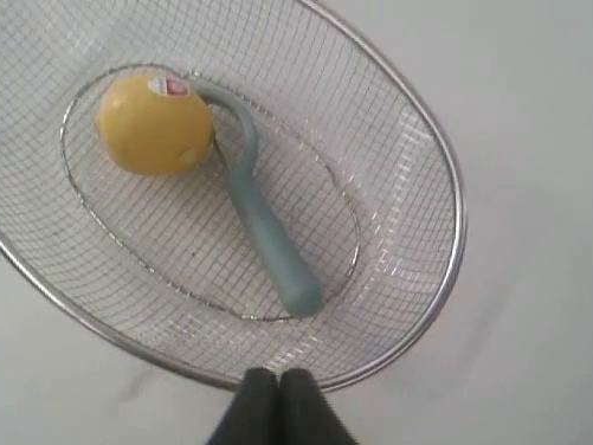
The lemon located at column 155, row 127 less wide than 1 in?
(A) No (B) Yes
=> A
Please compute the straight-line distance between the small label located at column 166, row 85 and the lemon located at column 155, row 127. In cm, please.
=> 2.3 cm
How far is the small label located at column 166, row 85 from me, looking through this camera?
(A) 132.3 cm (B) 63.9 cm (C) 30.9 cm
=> C
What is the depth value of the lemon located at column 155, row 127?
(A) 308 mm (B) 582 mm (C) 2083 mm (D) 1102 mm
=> A
